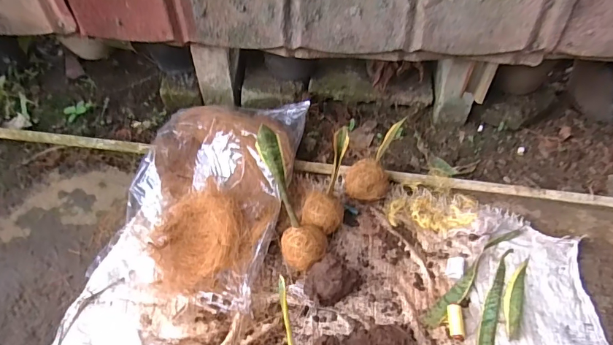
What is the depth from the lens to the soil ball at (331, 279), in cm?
74.2
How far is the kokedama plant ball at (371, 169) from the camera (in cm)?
86.3
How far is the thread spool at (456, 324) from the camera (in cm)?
72.3
